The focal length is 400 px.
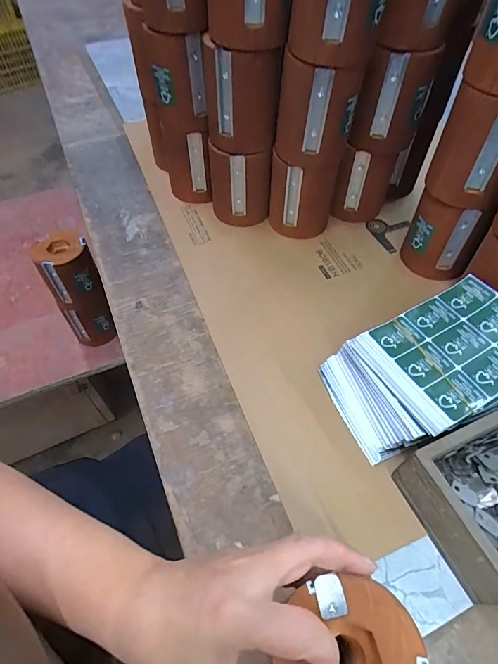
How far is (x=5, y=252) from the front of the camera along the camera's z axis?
890mm

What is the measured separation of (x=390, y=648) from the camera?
0.673 ft

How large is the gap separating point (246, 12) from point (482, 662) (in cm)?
55.6

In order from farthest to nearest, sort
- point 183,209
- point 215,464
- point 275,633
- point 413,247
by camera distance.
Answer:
1. point 183,209
2. point 413,247
3. point 215,464
4. point 275,633

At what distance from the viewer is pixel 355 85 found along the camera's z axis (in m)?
0.381

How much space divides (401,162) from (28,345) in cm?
68.5

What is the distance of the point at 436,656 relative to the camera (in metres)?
0.278

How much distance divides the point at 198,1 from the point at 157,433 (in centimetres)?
41.2

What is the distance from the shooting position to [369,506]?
0.331 metres

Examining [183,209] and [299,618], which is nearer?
[299,618]

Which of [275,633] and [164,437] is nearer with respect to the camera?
[275,633]

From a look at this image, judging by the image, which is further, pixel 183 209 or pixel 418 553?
pixel 183 209

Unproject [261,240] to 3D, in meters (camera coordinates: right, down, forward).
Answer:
(0.016, -0.119, 0.518)

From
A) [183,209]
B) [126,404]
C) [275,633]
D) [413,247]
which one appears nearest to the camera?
[275,633]

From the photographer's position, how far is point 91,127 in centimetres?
73.0

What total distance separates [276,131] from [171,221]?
0.192m

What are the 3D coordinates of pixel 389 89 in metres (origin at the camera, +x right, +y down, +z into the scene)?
(0.146, -0.252, 0.413)

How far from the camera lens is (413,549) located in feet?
1.014

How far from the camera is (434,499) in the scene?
0.284 meters

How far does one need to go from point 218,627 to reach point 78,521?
0.113 m

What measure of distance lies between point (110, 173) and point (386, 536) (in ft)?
2.155

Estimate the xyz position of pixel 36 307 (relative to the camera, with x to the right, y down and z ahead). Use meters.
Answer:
(-0.423, -0.050, 0.789)

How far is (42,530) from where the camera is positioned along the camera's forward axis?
0.783 feet
